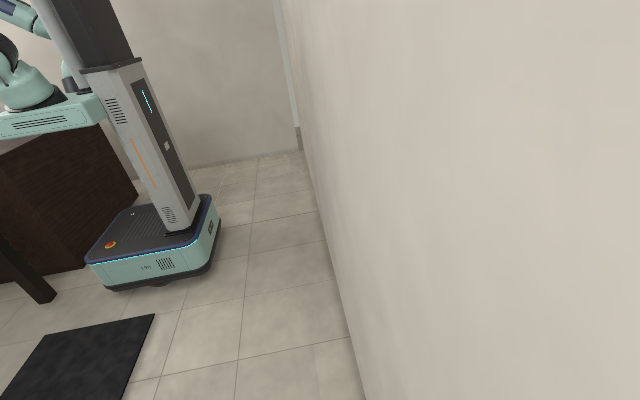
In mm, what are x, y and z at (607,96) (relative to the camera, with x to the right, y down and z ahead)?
(72, -26, 71)

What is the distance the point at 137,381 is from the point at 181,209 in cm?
71.2

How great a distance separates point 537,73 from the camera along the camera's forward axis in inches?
3.53

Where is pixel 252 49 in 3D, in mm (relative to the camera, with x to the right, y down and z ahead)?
(-537, -1196, 2257)

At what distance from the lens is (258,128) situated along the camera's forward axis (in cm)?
259.4

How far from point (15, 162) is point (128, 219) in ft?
1.818

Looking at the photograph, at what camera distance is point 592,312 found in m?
0.086

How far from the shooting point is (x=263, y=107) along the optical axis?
98.54 inches

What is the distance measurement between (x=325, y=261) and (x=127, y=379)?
940mm

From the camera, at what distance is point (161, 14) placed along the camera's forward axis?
2059mm

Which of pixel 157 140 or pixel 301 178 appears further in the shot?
pixel 301 178

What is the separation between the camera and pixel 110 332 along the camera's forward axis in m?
1.272

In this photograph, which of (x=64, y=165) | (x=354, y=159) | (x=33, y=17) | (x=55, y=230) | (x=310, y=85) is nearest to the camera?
(x=354, y=159)

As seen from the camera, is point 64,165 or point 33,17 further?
point 64,165

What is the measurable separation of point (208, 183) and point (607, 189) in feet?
8.446

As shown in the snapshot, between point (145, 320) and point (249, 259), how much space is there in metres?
0.541

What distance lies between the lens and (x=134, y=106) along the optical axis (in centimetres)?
111.5

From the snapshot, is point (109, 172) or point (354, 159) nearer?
point (354, 159)

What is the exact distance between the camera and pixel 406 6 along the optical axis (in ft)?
0.548

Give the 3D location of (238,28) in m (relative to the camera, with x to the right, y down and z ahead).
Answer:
(-0.623, -1.311, 2.170)

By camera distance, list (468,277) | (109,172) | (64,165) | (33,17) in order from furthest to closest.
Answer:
1. (109,172)
2. (64,165)
3. (33,17)
4. (468,277)

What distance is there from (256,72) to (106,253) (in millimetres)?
1715

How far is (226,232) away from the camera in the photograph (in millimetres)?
1815
